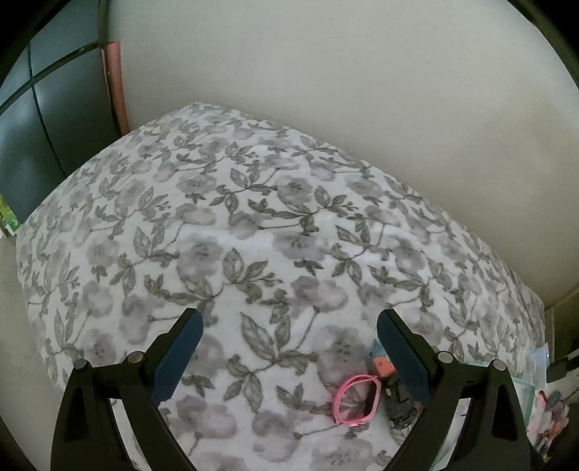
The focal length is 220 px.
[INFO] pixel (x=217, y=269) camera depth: 26.4 centimetres
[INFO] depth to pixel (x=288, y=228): 31.5 centimetres
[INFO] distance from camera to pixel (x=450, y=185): 38.1 centimetres
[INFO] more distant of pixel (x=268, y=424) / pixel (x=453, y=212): pixel (x=453, y=212)
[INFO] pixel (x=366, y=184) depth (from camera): 39.6 centimetres
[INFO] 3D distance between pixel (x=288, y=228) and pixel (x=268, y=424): 25.1 centimetres
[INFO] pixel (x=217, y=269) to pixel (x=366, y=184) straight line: 30.8 centimetres
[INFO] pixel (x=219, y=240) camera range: 28.6 centimetres
